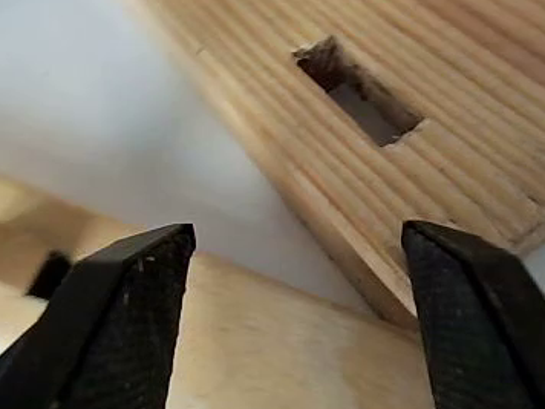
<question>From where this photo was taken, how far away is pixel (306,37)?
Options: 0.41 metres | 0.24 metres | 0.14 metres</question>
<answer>0.14 metres</answer>
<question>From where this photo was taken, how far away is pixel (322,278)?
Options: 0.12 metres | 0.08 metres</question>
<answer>0.12 metres</answer>
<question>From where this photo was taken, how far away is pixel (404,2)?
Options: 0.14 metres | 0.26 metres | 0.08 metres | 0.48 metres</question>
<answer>0.14 metres</answer>
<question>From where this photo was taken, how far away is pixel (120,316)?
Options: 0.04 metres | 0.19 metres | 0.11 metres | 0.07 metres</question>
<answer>0.07 metres</answer>
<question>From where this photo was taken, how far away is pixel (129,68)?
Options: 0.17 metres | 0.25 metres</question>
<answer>0.17 metres</answer>
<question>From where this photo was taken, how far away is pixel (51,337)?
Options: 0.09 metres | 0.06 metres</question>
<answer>0.06 metres</answer>
